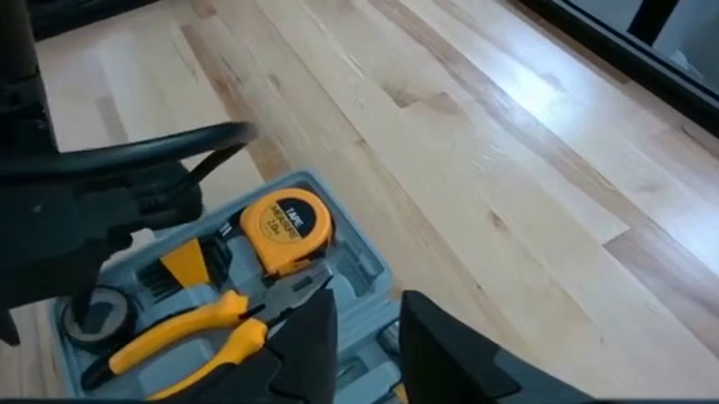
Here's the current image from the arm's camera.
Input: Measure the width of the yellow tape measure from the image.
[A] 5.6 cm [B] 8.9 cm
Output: [A] 5.6 cm
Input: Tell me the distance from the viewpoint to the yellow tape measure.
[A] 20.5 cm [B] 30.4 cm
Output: [B] 30.4 cm
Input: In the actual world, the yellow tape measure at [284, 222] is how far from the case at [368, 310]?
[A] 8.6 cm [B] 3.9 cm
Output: [A] 8.6 cm
